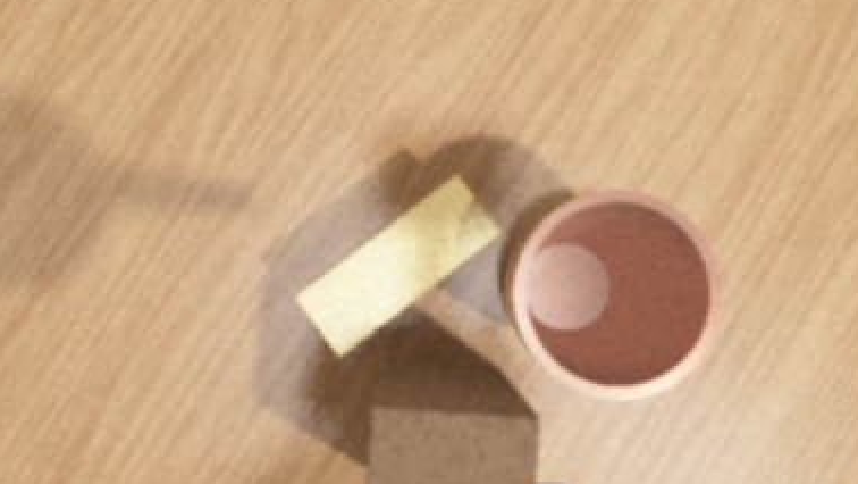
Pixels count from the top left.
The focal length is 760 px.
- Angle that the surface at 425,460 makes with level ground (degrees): 0°
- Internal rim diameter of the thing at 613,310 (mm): 69 mm
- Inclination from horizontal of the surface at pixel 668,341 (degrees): 87°
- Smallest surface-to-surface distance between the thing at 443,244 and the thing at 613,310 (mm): 8 mm
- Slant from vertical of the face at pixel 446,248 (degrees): 90°
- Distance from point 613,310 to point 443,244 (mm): 100 mm
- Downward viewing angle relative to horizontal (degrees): 88°
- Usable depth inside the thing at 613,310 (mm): 98 mm
